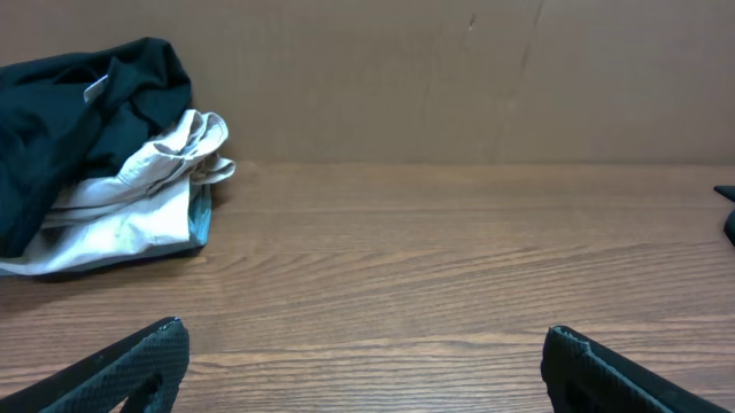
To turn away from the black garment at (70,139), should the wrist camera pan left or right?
right
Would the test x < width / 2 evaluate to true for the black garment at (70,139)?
yes
